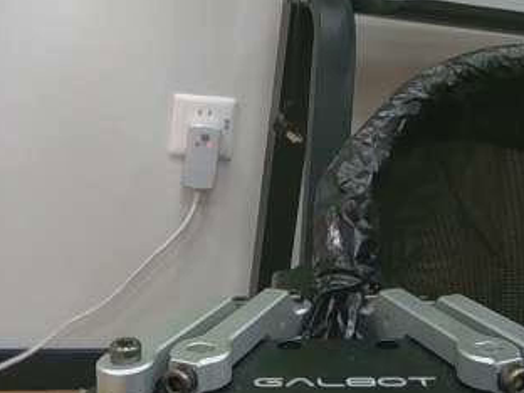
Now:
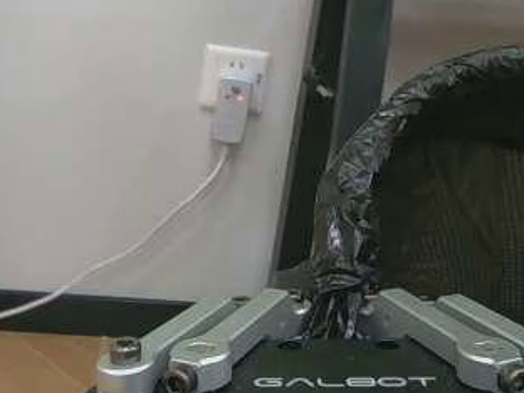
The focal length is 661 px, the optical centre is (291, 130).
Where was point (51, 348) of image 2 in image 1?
out of view
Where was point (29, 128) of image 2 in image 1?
[0, 185]
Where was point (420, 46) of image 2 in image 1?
[381, 85]
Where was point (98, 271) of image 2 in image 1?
[74, 323]
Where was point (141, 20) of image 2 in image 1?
[109, 73]
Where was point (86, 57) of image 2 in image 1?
[55, 112]
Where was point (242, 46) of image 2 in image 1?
[209, 93]
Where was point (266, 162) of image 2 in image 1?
[237, 205]
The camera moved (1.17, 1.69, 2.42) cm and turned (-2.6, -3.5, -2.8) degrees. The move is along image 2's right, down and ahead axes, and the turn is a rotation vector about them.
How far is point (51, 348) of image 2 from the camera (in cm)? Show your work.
Same point in image 1: out of view, so can't triangulate
Depth by eye ≈ 89.4 cm
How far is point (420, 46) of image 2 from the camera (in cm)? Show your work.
Same point in image 1: (381, 85)
Lens distortion: small
Without the rotation = (381, 85) rotated by (2.6, 3.5, 2.8) degrees = (426, 60)
Shift in y = 60 - 46 = 14 px
Pixels from centre = 60 - 130 = -70 px
Depth = (focal length · move down - pixels from centre · move ahead) / shift = (661 · 1.69 - (-70) · 2.42) / 14 = (1117.09 - (-169.4)) / 14 = 1286.49 / 14 = 91.9 cm
